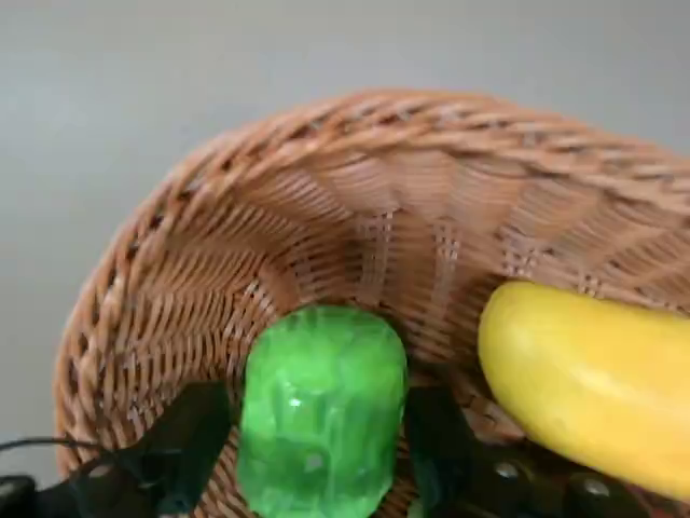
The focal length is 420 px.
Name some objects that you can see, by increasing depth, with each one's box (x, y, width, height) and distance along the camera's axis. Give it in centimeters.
1. yellow plastic vegetable: [479, 282, 211, 218], 13.5 cm
2. brown wicker basket: [54, 92, 636, 355], 17.6 cm

